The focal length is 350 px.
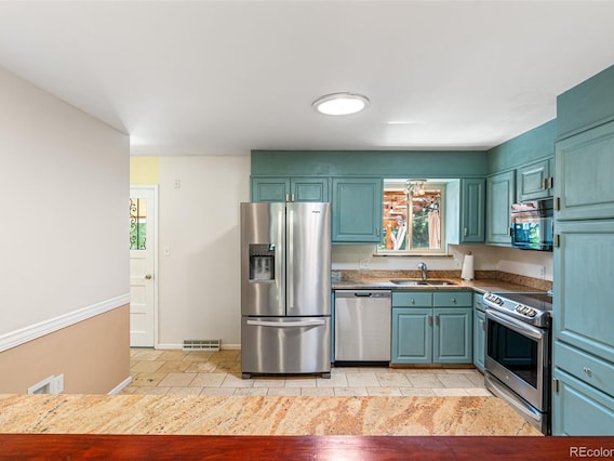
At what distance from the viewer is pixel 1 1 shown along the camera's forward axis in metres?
1.31

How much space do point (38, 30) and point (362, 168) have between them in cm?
294

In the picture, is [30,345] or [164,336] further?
[164,336]

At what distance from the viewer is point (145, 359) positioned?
3.83 meters

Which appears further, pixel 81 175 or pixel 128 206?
pixel 128 206

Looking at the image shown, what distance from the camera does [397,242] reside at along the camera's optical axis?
14.1 ft

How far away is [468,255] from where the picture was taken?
4.08m

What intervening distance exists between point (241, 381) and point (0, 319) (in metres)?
2.08

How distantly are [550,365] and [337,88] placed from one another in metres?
2.34

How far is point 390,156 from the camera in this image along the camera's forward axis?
3.85 m

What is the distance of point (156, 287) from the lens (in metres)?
4.13

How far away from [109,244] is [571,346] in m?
3.34

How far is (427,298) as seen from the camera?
361 centimetres

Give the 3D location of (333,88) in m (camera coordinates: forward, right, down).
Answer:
(2.15, 0.16, -0.87)

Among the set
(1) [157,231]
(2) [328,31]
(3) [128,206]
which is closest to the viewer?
(2) [328,31]

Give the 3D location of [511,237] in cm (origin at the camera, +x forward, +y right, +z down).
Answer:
(328, 188, 6)

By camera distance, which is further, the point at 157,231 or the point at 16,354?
the point at 157,231

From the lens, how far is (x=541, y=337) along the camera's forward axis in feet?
8.16

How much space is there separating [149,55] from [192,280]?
2.90 metres

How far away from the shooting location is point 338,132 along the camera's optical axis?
3138 millimetres

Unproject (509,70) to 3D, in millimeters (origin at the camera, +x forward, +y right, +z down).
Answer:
(1964, 1111, -877)

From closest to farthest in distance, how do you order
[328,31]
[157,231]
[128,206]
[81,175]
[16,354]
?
[328,31]
[16,354]
[81,175]
[128,206]
[157,231]

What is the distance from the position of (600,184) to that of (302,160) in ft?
8.22
